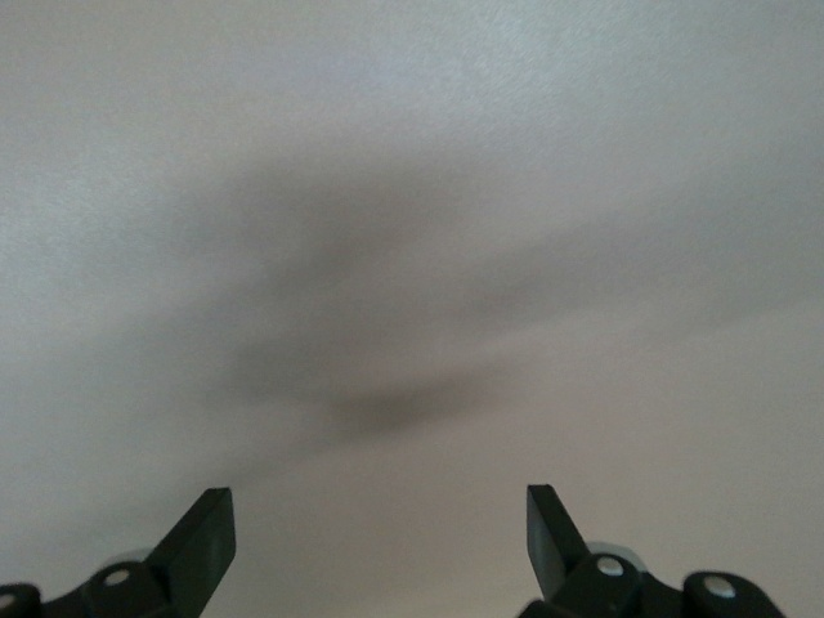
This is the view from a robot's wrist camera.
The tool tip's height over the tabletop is 9.0 centimeters.
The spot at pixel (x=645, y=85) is 0.0 centimeters above the tabletop.
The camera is 22.3 centimeters above the tabletop.
